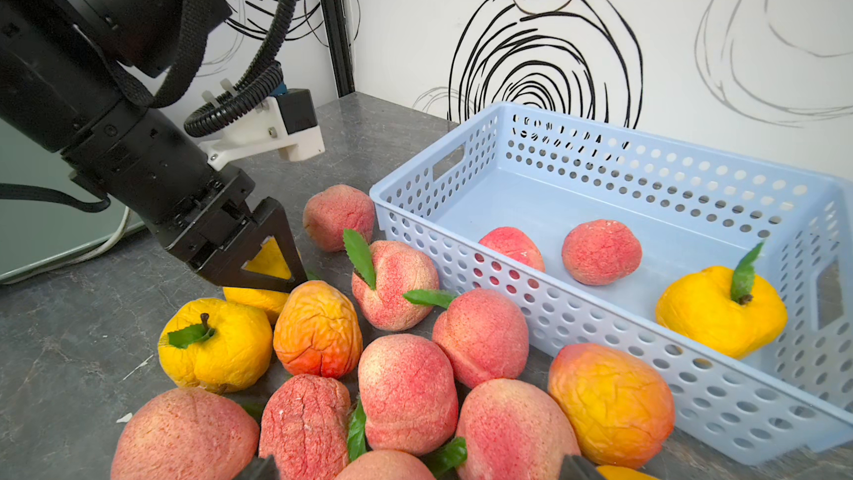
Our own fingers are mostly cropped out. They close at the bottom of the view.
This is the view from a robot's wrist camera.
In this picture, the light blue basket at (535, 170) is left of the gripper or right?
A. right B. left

A.

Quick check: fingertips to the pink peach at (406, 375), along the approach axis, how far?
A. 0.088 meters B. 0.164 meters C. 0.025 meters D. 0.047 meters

A.

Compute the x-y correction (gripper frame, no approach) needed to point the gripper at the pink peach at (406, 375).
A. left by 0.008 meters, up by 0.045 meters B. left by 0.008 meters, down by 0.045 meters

B.

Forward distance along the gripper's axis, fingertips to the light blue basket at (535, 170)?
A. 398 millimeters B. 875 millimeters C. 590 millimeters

A.

